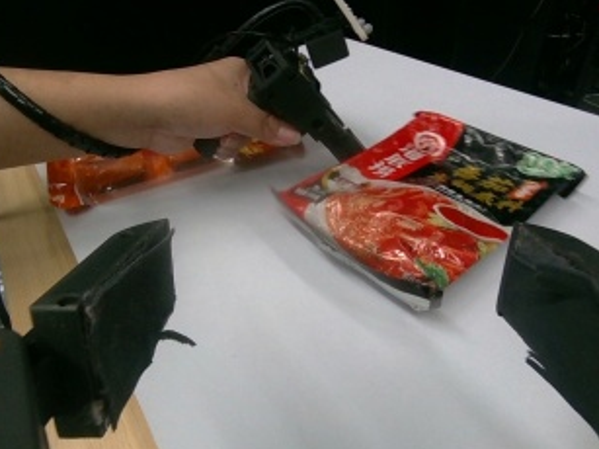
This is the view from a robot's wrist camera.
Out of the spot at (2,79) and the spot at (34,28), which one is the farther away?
the spot at (34,28)
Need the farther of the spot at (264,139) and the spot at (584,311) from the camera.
the spot at (264,139)
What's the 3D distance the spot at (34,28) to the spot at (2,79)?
33.0 in
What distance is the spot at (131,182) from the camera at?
15.9 in
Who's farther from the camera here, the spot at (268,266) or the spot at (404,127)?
the spot at (404,127)
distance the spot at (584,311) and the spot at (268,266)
9.9 in
